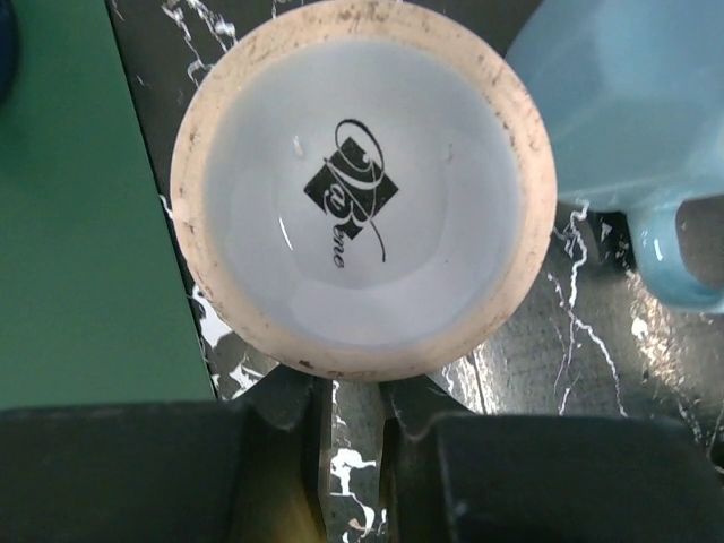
**Question:** Estimate how far from the lens the point at (298, 496) is. I need it in cm. Round it. Write numbers in words.
**Answer:** Six centimetres.

**Question:** Tell me the distance between the camera and the point at (74, 402). I need it in cm. Round it. Write numbers in words.
**Answer:** Twenty centimetres.

**Question:** What depth does the camera see the point at (58, 161) at? I need it in cm. Round it. Write numbers in words.
**Answer:** Eighteen centimetres.

**Question:** Range to the point at (457, 367)? I need it in cm. Round it. Write numbers in words.
**Answer:** Eighteen centimetres.

**Question:** how far is the point at (457, 367) from the point at (523, 143) in real life
I need it in cm. Round it. Write numbers in words.
**Answer:** Thirteen centimetres.

**Question:** Any idea how far the point at (147, 51) is from the point at (58, 161)? I need it in cm. Round it. Write numbers in words.
**Answer:** Six centimetres.

**Question:** please estimate depth for the point at (523, 143)
I need it in cm. Round it. Write numbers in words.
**Answer:** Seven centimetres.

**Question:** What's the distance to the point at (147, 51) from the camera position? I need it in cm. Round it. Write numbers in words.
**Answer:** Eighteen centimetres.

